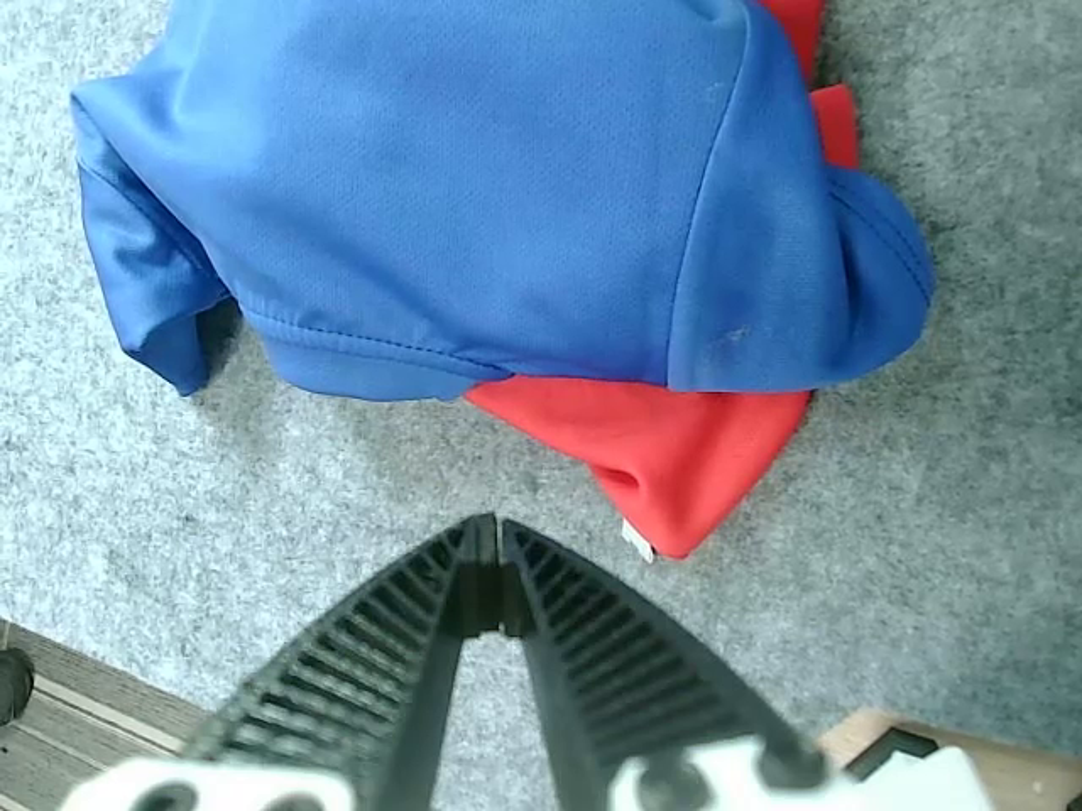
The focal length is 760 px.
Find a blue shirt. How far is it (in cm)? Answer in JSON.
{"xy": [492, 188], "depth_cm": 19.8}
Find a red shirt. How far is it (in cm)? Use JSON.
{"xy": [694, 446], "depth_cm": 23.6}
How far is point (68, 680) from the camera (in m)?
1.304
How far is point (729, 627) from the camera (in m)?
0.258
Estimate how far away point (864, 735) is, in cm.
24.6
